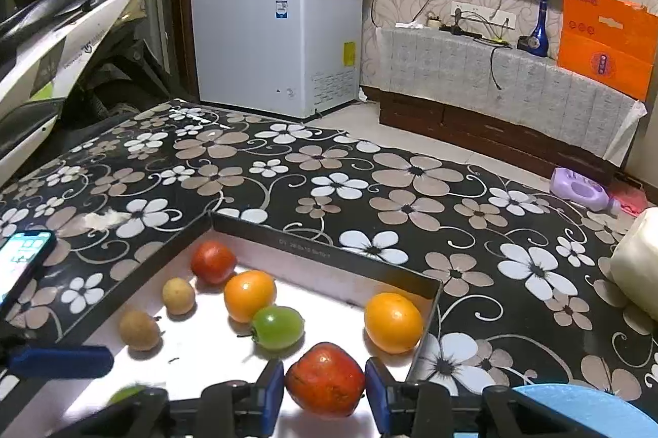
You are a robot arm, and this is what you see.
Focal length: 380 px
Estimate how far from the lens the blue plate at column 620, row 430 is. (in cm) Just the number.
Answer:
14.5
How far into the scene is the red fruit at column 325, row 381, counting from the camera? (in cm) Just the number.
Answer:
13.1
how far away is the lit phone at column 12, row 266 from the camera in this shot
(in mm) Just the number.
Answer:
270
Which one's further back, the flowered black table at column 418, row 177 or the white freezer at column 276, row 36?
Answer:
white freezer
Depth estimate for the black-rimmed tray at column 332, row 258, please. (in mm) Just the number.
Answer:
240
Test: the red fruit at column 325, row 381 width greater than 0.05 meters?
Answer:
no
